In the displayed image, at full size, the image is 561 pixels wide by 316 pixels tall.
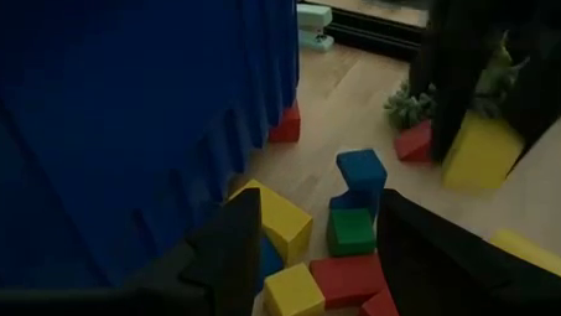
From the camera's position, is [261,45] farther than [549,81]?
Yes

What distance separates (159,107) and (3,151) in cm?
8.1

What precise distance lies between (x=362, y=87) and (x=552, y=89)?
11.32 inches

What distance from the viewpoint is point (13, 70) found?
12.6cm

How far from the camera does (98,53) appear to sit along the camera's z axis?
15.8 centimetres

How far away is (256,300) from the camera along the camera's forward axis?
0.928 ft

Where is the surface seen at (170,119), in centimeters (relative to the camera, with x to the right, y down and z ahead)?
(-5.8, -2.0, 21.0)

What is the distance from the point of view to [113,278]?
0.20 metres

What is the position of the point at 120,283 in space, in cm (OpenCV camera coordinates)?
(-8.0, 6.2, 20.3)

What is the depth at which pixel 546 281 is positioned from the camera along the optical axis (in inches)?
2.40

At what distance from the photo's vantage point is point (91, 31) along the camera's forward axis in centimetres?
14.9

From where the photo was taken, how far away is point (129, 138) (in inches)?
7.25

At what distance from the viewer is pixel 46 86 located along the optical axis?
0.14 m

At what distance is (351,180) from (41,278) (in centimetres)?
19.4

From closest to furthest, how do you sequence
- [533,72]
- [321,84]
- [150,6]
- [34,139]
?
[34,139], [150,6], [533,72], [321,84]

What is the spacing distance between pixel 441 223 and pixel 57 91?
133 mm

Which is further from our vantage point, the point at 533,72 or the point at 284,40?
the point at 284,40

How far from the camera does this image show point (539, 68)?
0.21 metres

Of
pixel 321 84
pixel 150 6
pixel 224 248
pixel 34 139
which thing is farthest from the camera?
pixel 321 84

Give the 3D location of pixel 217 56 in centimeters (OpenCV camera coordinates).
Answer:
(-3.7, -6.0, 23.4)

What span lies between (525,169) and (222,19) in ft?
1.06

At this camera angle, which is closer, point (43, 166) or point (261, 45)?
point (43, 166)
